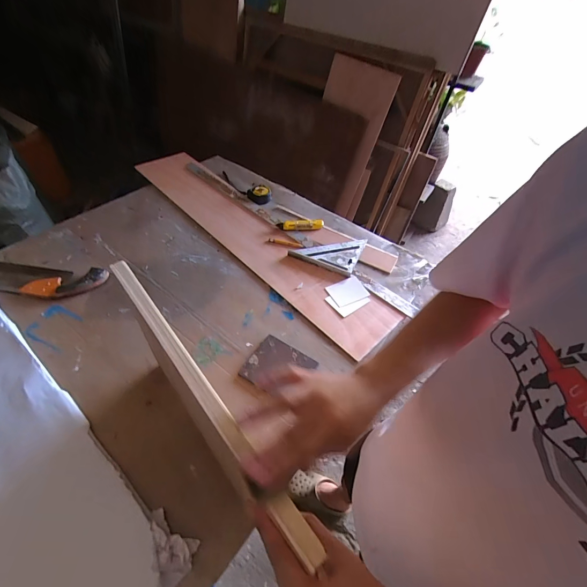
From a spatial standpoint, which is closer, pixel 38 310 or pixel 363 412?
pixel 363 412

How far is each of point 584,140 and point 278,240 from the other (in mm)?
747

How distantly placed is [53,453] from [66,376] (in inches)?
5.86

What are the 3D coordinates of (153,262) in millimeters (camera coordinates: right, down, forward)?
(-371, -81, 840)

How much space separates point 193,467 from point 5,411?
35.2 centimetres

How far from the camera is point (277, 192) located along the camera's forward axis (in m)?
1.088

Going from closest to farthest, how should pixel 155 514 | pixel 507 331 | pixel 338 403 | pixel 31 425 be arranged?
pixel 507 331 < pixel 338 403 < pixel 155 514 < pixel 31 425

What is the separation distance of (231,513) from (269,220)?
74.6cm

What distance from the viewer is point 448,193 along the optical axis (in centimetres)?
209.6

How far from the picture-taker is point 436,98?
158.9 cm

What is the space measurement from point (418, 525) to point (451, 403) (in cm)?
17.0

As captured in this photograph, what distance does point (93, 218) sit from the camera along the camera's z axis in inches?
36.30

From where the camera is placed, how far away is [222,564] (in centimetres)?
46.7

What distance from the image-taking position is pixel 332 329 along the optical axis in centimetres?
74.4

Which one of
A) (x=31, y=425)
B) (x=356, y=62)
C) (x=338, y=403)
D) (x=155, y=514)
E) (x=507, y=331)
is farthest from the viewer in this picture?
(x=356, y=62)

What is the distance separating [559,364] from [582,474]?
0.068 metres

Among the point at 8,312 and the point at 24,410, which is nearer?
the point at 24,410

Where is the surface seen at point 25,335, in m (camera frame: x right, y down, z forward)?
(-0.558, 0.087, 0.660)

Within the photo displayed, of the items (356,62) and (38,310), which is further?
(356,62)

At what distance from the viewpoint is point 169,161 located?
117.5 cm

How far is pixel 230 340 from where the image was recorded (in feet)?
2.311

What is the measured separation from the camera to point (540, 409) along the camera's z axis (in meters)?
0.223

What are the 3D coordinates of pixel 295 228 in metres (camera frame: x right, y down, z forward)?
(0.006, -0.195, 0.961)
